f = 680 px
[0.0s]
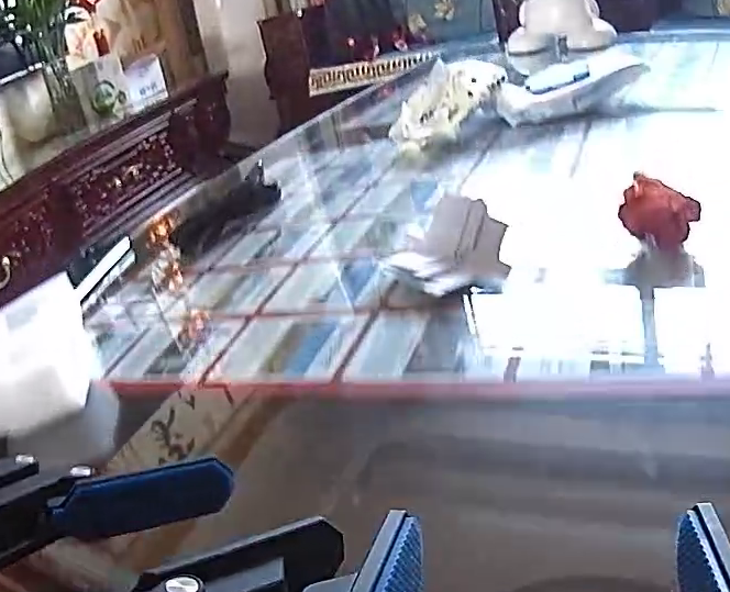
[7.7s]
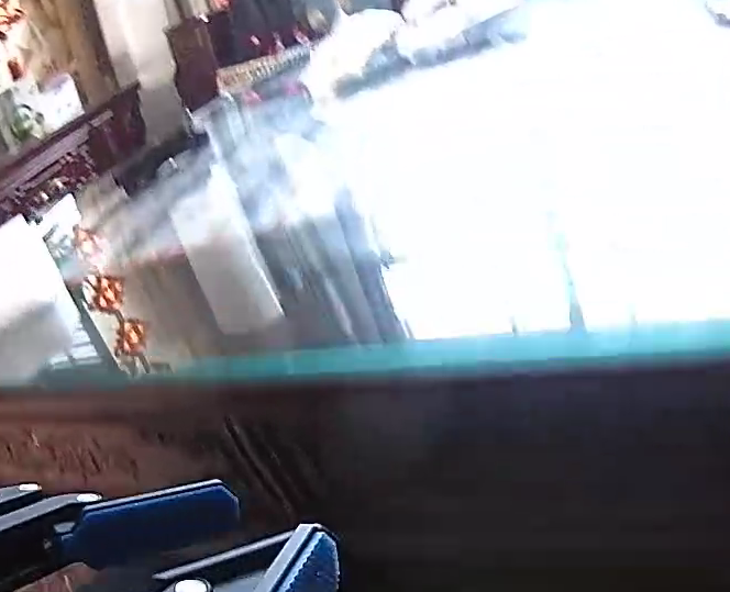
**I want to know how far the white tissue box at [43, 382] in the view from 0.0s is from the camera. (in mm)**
about 443 mm

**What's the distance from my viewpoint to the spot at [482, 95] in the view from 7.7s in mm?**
about 609 mm

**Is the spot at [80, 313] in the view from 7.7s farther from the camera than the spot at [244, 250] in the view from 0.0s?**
no

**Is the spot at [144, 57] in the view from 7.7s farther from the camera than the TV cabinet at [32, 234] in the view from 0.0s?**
yes

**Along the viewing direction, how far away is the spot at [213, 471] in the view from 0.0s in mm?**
about 201 mm

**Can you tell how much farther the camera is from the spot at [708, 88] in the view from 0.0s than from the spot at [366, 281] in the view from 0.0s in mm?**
about 274 mm

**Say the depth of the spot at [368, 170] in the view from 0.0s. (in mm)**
about 747 mm

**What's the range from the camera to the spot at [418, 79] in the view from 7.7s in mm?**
about 760 mm

